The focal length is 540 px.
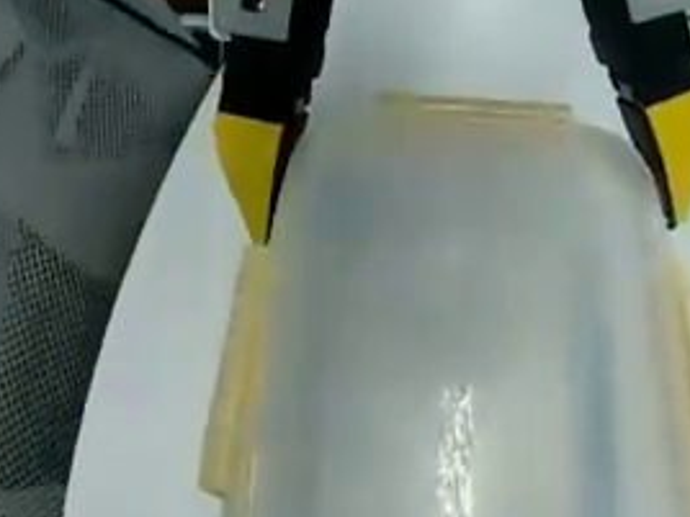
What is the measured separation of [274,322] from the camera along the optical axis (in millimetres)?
155

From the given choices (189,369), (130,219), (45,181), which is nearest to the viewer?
(189,369)

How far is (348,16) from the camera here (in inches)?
13.14

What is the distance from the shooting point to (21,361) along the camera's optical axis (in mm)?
205

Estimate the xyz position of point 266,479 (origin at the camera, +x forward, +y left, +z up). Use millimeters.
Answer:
(129, 22, -55)

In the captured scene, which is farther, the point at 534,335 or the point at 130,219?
the point at 130,219

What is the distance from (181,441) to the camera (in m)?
0.19

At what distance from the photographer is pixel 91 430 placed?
0.19 m

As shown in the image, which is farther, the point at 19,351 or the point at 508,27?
the point at 508,27

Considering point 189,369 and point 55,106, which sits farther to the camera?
point 55,106

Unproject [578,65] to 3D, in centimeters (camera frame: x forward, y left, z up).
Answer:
(28.9, -13.3, 11.9)

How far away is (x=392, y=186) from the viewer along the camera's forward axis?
175 mm

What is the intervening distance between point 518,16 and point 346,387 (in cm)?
28.7

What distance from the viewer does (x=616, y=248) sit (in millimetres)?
157

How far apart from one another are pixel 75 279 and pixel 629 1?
9.63 inches

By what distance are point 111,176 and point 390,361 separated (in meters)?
0.19

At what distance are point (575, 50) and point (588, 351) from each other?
0.763 ft

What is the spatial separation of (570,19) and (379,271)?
0.874 feet

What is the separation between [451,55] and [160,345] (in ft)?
0.73

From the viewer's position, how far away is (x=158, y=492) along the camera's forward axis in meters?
0.18

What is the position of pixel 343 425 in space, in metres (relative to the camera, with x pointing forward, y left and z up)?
(0.139, 0.001, -0.044)

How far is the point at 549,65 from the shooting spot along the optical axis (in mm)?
290

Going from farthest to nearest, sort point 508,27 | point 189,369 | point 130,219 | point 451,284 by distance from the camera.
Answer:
point 508,27 → point 130,219 → point 189,369 → point 451,284
